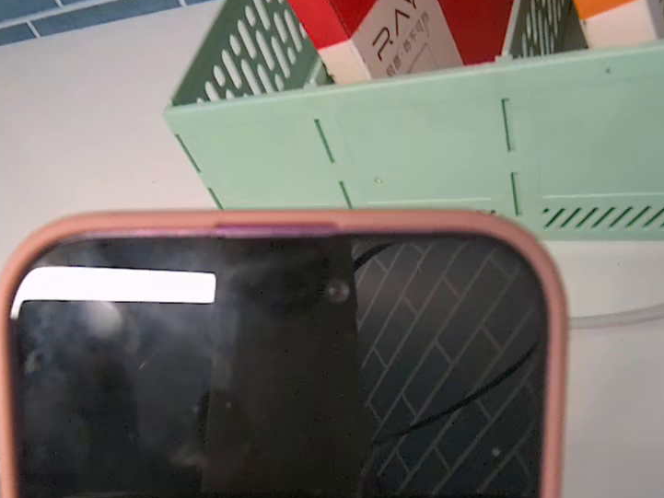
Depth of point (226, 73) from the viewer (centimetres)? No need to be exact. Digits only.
36
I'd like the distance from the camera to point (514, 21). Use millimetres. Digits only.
281
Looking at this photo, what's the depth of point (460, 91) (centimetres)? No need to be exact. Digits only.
26
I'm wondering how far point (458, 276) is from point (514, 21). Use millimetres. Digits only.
223
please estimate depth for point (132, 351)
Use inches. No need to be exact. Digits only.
3
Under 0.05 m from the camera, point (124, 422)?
No.
